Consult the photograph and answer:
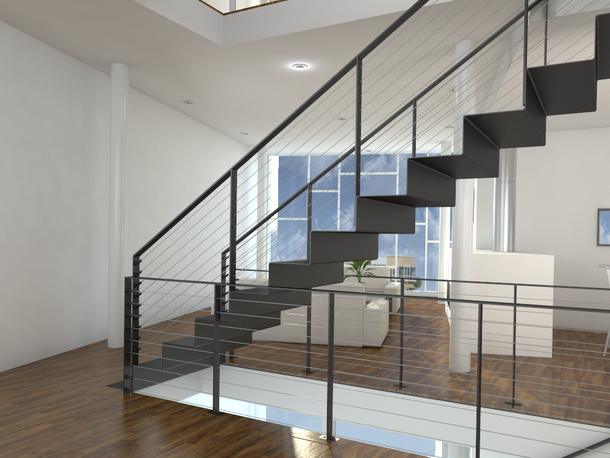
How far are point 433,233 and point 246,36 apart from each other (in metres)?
5.77

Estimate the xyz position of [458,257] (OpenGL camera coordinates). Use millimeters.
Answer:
(1115, -105, -3838)

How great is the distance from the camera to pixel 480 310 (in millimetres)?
2173

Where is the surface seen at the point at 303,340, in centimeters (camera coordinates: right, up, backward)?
(-1, -88, -477)

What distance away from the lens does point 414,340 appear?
5.02 meters

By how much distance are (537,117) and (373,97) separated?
305cm

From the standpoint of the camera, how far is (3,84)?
363cm

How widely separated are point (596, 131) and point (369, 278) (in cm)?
324

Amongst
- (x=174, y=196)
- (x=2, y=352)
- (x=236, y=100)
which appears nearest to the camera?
(x=2, y=352)

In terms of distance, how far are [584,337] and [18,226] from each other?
518 centimetres

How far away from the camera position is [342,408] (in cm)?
356

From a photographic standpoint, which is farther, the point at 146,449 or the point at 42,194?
the point at 42,194

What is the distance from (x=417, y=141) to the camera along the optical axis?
7847 millimetres

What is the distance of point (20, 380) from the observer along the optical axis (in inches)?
136

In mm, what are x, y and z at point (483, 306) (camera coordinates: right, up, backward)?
(1512, -537, -4475)

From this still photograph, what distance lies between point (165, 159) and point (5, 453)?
13.2ft

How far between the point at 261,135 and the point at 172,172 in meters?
1.88

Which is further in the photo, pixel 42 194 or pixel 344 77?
pixel 344 77

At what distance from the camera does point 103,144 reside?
4749 millimetres

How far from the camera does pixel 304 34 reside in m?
3.75

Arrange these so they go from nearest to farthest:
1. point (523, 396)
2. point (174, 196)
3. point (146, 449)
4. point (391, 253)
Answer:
point (146, 449), point (523, 396), point (174, 196), point (391, 253)

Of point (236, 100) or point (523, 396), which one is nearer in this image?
point (523, 396)

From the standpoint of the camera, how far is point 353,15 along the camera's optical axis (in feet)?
11.5
